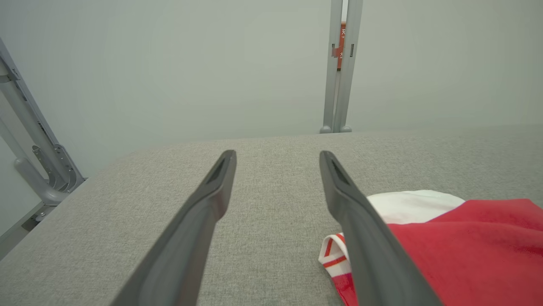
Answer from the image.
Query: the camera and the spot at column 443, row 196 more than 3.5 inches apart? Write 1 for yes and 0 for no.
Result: 1
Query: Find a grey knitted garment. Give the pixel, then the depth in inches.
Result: I can't find the grey knitted garment in this picture.
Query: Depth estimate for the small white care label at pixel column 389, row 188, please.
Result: I can't answer that: there isn't a small white care label in the photo.
